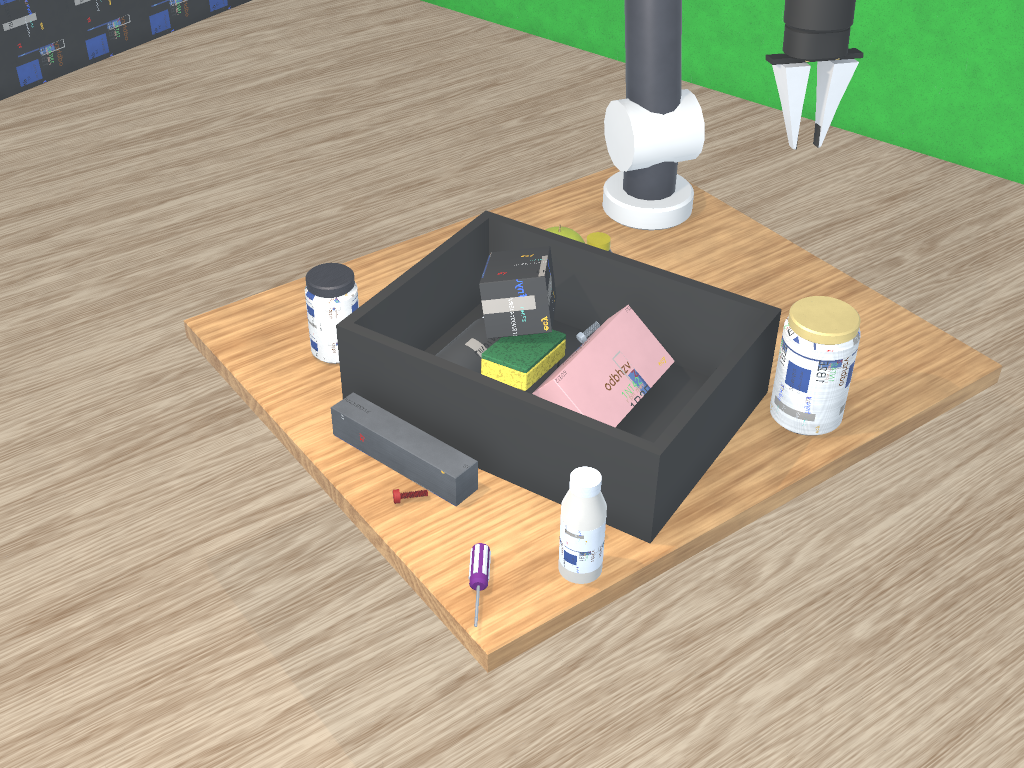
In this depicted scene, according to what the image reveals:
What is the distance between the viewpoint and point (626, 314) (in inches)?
57.77

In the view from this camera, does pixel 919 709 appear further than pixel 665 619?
No

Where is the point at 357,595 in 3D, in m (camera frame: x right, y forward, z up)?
(-0.290, 2.368, -0.397)

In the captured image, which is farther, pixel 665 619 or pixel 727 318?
pixel 665 619

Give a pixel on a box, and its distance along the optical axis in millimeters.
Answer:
[609, 370], 1415 millimeters

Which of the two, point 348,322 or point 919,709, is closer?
point 348,322

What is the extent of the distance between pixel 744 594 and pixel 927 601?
0.34 metres

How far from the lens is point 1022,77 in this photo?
3.50 meters

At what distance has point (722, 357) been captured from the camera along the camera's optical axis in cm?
148.9

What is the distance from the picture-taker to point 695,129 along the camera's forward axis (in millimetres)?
1727

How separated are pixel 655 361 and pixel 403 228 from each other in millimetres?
2049

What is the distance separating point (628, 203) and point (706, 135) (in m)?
2.20

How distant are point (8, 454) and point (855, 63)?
2015 millimetres

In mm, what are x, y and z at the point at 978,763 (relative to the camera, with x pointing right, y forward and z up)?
(772, 2088, -628)

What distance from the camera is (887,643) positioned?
2.29m

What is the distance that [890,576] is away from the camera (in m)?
2.42

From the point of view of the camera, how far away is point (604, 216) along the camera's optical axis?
1818 millimetres

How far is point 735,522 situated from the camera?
1340mm
